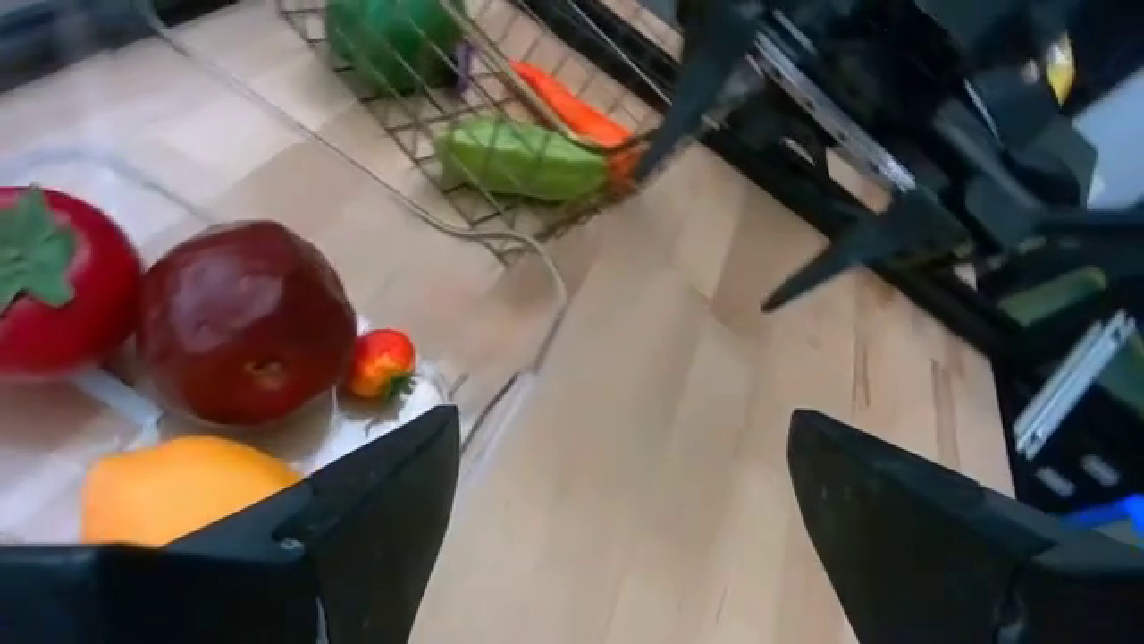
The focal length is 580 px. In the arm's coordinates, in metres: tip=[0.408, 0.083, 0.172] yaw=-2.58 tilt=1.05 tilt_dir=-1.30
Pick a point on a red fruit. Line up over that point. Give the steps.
Red fruit: at (43, 285)
Going straight down, the gripper lands at: (412, 603)
Error right in the image ≈ -0.145 m
Error up in the image ≈ 0.070 m
Image right, in the arm's axes = (cos(yaw), sin(yaw)) = (cos(-2.58), sin(-2.58)) = (-0.846, -0.533)
Image up, in the arm's axes = (-sin(yaw), cos(yaw)) = (0.533, -0.846)
Move = error right × image right + error up × image up = -0.145 × (-0.846, -0.533) + 0.070 × (0.533, -0.846) = (0.160, 0.018) m
New position = tip + move = (0.408, 0.083) + (0.160, 0.018) = (0.568, 0.101) m
Length of the move = √(0.160² + 0.018²) = 0.161 m
Lined up before the move (within 0.02 m)? 0.161 ≥ 0.02, so no
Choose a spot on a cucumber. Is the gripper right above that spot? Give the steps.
Cucumber: at (519, 161)
Going straight down, the gripper lands at: (412, 603)
Error right in the image ≈ 0.015 m
Error up in the image ≈ 0.247 m
Image right, in the arm's axes = (cos(yaw), sin(yaw)) = (cos(-2.58), sin(-2.58)) = (-0.846, -0.533)
Image up, in the arm's axes = (-sin(yaw), cos(yaw)) = (0.533, -0.846)
Move = error right × image right + error up × image up = 0.015 × (-0.846, -0.533) + 0.247 × (0.533, -0.846) = (0.119, -0.217) m
New position = tip + move = (0.408, 0.083) + (0.119, -0.217) = (0.527, -0.134) m
Length of the move = √(0.119² + (-0.217)²) = 0.247 m
Lined up (within 0.02 m)? 0.247 ≥ 0.02, so no
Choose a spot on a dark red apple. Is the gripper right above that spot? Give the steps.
Dark red apple: at (242, 321)
Going straight down, the gripper lands at: (412, 603)
Error right in the image ≈ -0.088 m
Error up in the image ≈ 0.069 m
Image right, in the arm's axes = (cos(yaw), sin(yaw)) = (cos(-2.58), sin(-2.58)) = (-0.846, -0.533)
Image up, in the arm's axes = (-sin(yaw), cos(yaw)) = (0.533, -0.846)
Move = error right × image right + error up × image up = -0.088 × (-0.846, -0.533) + 0.069 × (0.533, -0.846) = (0.111, -0.011) m
New position = tip + move = (0.408, 0.083) + (0.111, -0.011) = (0.519, 0.072) m
Length of the move = √(0.111² + (-0.011)²) = 0.112 m
Lined up (within 0.02 m)? 0.112 ≥ 0.02, so no
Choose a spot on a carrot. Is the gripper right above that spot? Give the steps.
Carrot: at (571, 104)
Going straight down, the gripper lands at: (412, 603)
Error right in the image ≈ 0.053 m
Error up in the image ≈ 0.339 m
Image right, in the arm's axes = (cos(yaw), sin(yaw)) = (cos(-2.58), sin(-2.58)) = (-0.846, -0.533)
Image up, in the arm's axes = (-sin(yaw), cos(yaw)) = (0.533, -0.846)
Move = error right × image right + error up × image up = 0.053 × (-0.846, -0.533) + 0.339 × (0.533, -0.846) = (0.136, -0.315) m
New position = tip + move = (0.408, 0.083) + (0.136, -0.315) = (0.544, -0.232) m
Length of the move = √(0.136² + (-0.315)²) = 0.343 m
Lined up (within 0.02 m)? 0.343 ≥ 0.02, so no
